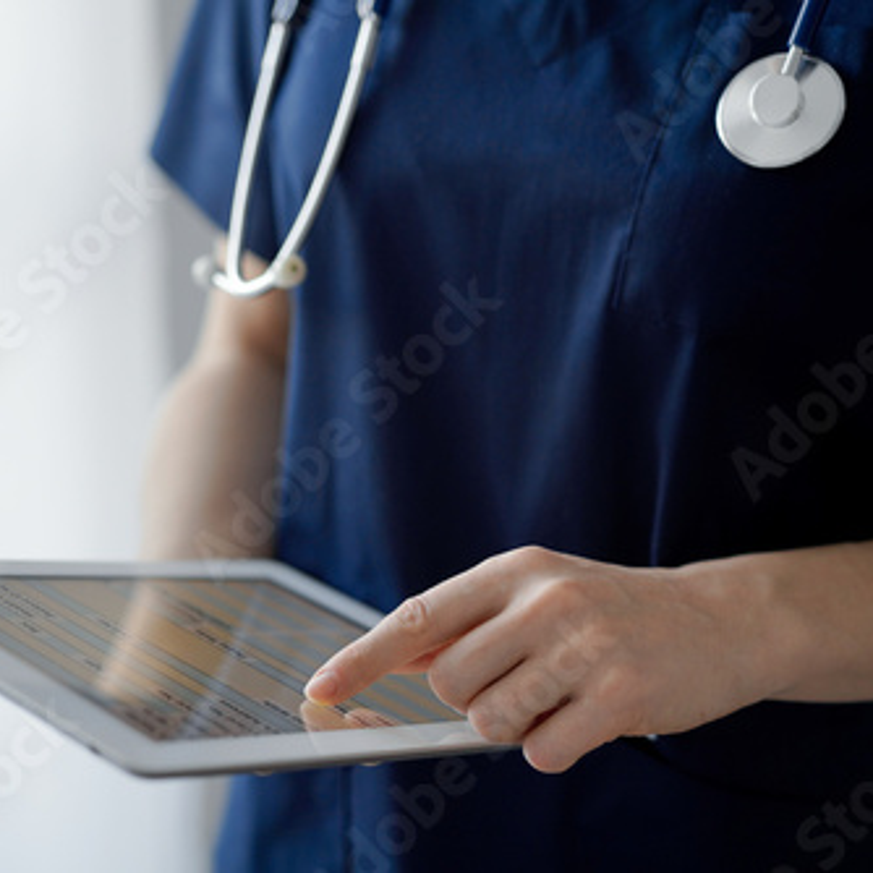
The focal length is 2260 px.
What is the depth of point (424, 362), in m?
0.886
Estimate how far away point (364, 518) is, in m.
0.911
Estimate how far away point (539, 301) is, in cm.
84.8
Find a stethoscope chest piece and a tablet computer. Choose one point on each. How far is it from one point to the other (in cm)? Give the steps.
Stethoscope chest piece: at (780, 111), depth ≈ 77.2 cm
Tablet computer: at (160, 657), depth ≈ 77.6 cm
Gap in the image plane ≈ 28.3 cm
Depth gap = 77.6 - 77.2 = 0.4 cm
Distance = sqrt(gap in the image plane^2 + depth gap^2) = sqrt(28.3^2 + 0.4^2) = 28.3 cm
